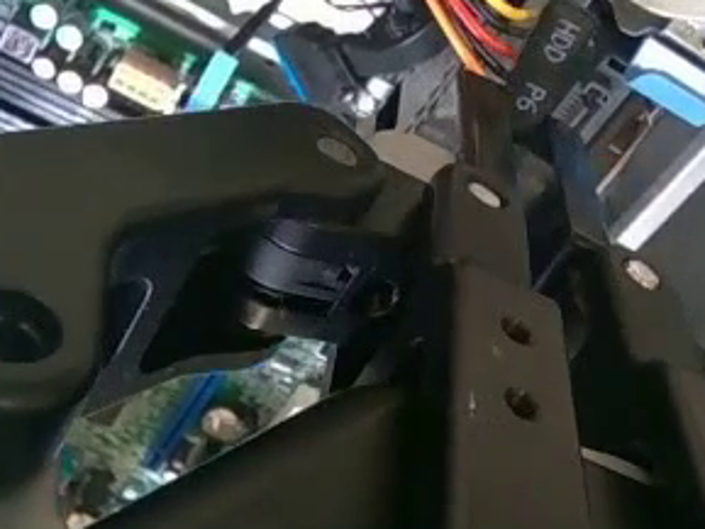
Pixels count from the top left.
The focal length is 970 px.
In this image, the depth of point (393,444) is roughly 0.082 metres.
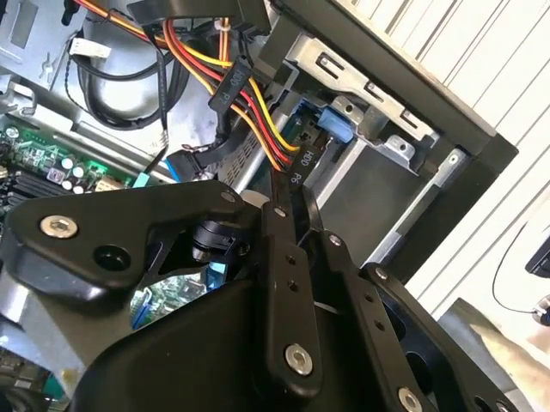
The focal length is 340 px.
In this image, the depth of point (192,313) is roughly 0.071 metres.
